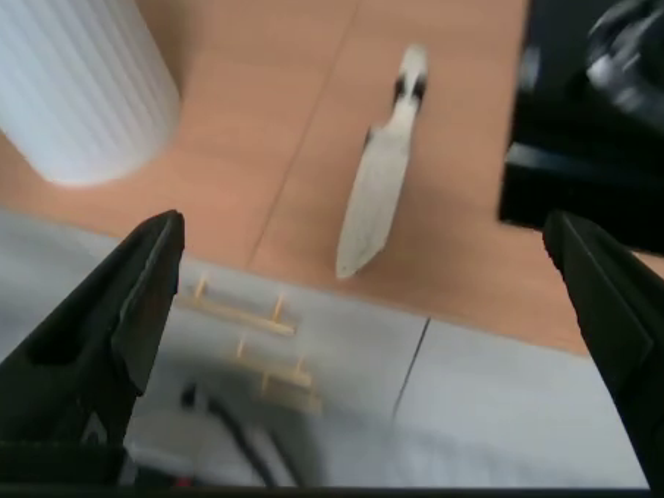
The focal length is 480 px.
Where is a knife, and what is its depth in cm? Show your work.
Location: (384, 176)
Edges: (361, 157), (407, 169)
Size in the image = √((407 - 361)² + (169 - 157)²) = 48 px
True size ≈ 4.4 cm
Depth = focal length × true size / size in the image = 480 × 4.4 / 48 = 44.0 cm
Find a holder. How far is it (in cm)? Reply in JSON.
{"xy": [41, 59], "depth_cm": 32.6}
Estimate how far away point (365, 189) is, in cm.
42.6
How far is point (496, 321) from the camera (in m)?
0.375
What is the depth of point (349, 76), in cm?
51.4
